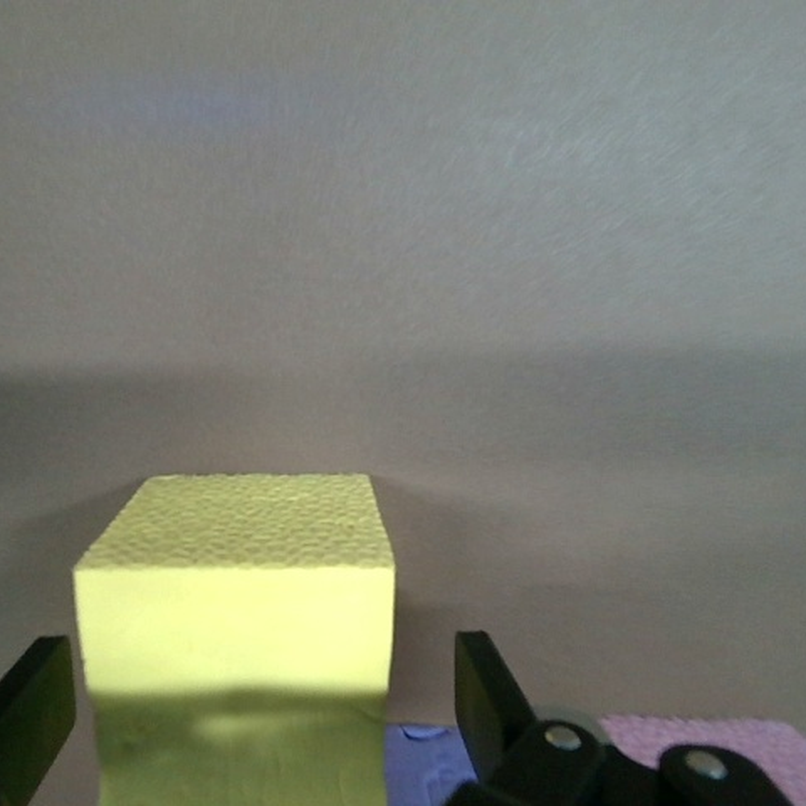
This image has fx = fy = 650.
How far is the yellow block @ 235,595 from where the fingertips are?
Roughly 5.1 cm.

